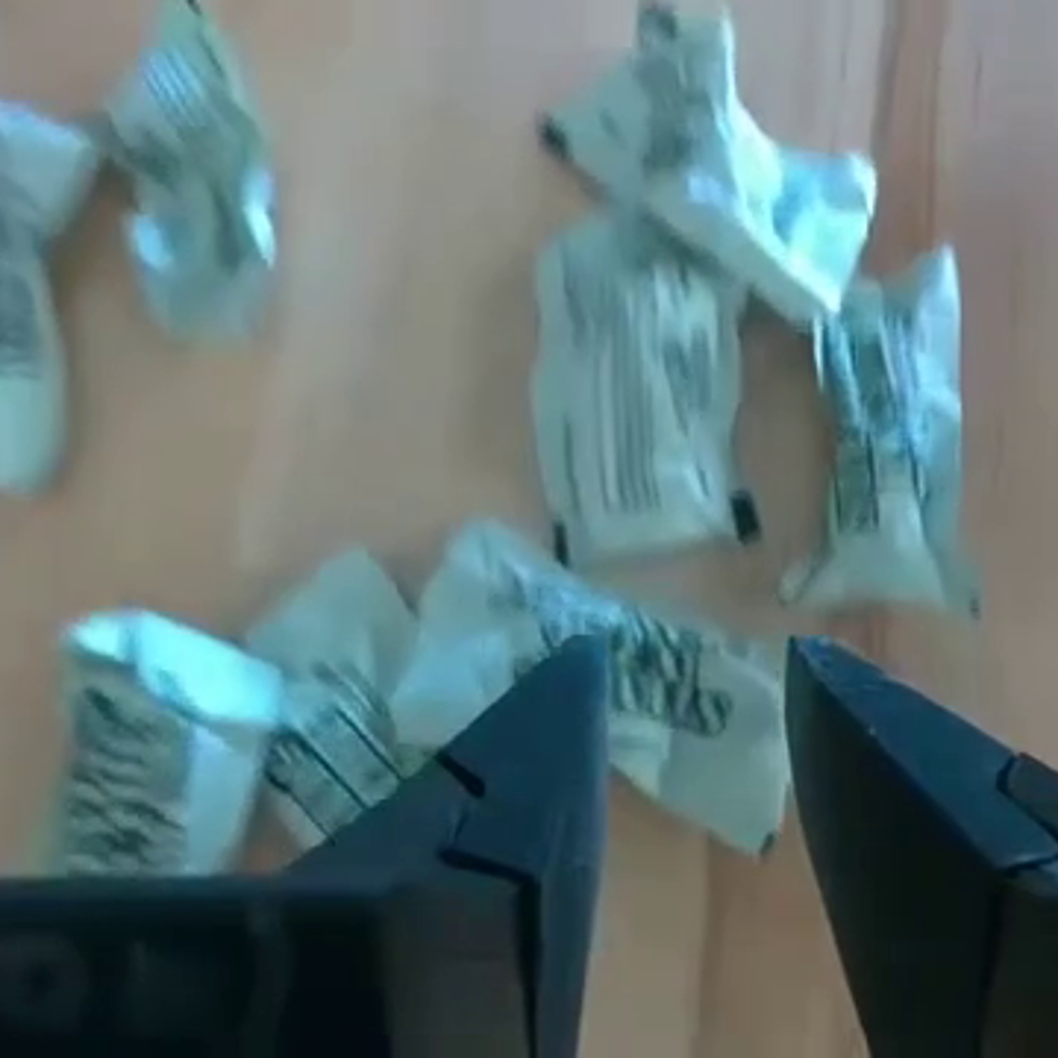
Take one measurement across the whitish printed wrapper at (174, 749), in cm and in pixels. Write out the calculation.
Actual size ≈ 2.3 cm
Edges: (74, 740), (264, 758)
Size in the image = sqrt((264 - 74)^2 + (758 - 740)^2) = 191 px
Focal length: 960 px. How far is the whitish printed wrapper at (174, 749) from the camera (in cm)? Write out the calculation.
Depth = focal length * actual size / size in the image = 960 * 2.3 / 191 = 11.6 cm
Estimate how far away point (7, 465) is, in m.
0.134
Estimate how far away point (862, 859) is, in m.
0.081
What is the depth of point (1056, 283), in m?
0.152
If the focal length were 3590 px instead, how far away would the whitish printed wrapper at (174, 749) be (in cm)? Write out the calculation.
Depth = focal length * actual size / size in the image = 3590 * 2.3 / 191 = 43.2 cm
